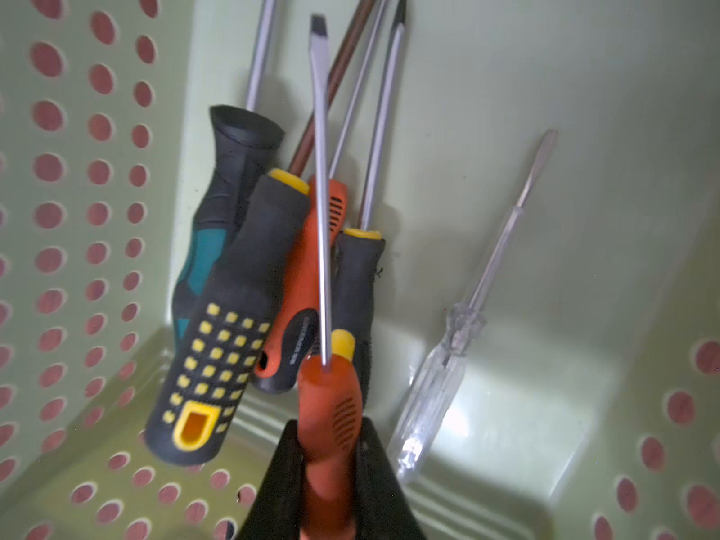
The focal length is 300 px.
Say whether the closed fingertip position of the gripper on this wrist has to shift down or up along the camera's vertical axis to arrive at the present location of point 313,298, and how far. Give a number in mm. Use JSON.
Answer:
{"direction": "up", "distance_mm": 40}

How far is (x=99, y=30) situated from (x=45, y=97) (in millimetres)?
29

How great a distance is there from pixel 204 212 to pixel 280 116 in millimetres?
48

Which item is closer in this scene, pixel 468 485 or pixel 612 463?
pixel 612 463

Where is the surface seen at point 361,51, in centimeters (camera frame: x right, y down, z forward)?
(0.0, -7.5, 11.1)

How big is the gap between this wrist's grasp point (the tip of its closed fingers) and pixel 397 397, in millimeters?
45

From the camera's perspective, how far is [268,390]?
0.12 metres

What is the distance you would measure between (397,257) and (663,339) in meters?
0.09

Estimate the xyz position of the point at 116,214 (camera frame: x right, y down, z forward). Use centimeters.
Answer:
(-10.1, -2.1, 11.6)

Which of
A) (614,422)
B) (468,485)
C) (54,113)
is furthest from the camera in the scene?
(468,485)

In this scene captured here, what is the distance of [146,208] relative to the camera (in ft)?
0.42

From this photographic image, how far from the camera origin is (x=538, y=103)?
0.10 m

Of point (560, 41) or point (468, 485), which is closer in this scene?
point (560, 41)

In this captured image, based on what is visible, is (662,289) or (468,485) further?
(468,485)

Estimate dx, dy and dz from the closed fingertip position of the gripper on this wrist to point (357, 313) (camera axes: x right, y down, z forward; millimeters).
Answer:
(6, -35, 19)

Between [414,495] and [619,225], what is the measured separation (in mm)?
129

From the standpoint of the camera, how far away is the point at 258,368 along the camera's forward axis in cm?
11.9

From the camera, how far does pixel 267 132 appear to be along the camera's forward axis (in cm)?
10.9

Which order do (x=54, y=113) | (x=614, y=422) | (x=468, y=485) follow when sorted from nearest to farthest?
(x=54, y=113) → (x=614, y=422) → (x=468, y=485)

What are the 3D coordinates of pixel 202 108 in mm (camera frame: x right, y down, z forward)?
(-70, -67, 129)

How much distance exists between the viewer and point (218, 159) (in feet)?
0.35

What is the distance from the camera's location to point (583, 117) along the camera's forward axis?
0.10m

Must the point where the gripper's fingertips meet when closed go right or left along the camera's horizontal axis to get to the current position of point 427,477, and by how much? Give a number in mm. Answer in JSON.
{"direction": "right", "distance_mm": 37}

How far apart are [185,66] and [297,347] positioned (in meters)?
0.12

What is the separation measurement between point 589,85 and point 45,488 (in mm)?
242

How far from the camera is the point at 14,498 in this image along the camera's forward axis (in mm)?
105

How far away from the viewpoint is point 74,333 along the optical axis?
113 millimetres
